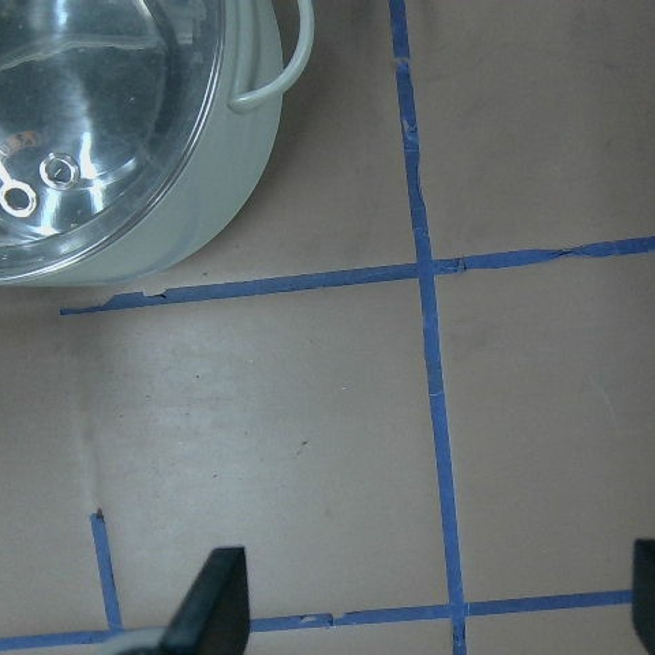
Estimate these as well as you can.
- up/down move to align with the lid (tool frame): Up by 0.170 meters.
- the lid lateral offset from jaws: Left by 0.187 meters.
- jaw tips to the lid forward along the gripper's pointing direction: 0.212 meters.
